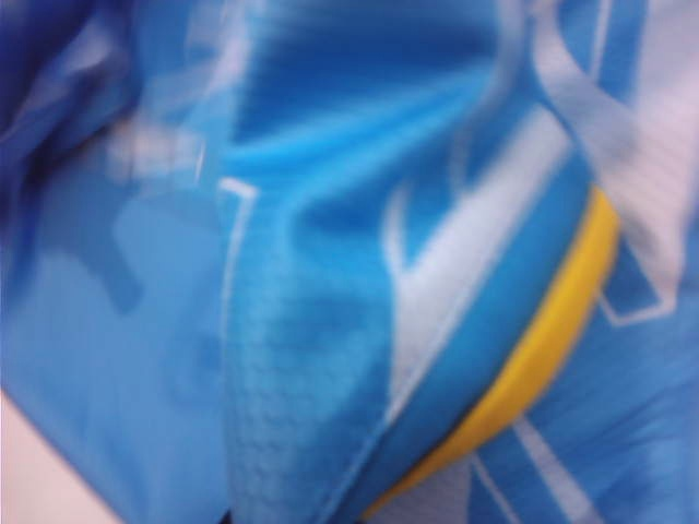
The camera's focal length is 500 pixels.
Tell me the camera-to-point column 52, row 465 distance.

roughly 25.5 cm

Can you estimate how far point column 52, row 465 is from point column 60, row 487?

roughly 1.2 cm

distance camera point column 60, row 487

roughly 25.1 cm

